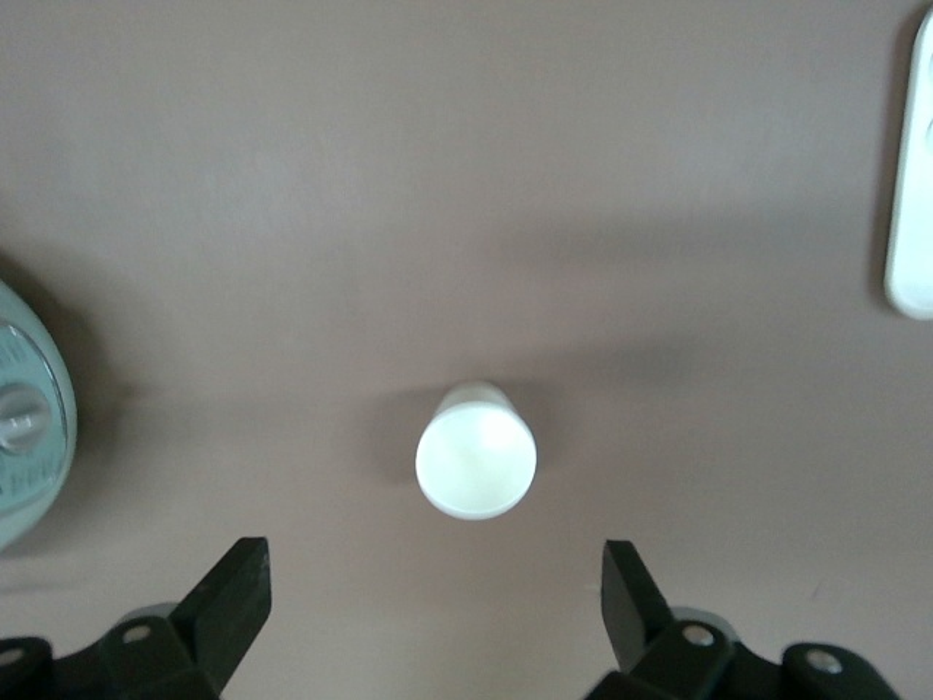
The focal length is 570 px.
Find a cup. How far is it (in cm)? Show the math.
Position in the image: (477, 455)
Endpoints: (427, 425), (530, 483)
Apparent size = √((530 − 427)² + (483 − 425)²) = 118 px
Real size ≈ 7.6 cm
Distance from the camera = focal length × real size ÷ apparent size = 570 × 7.6 ÷ 118 = 36.7 cm
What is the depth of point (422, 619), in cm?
48.4
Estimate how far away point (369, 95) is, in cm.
38.1
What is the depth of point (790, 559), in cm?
48.4
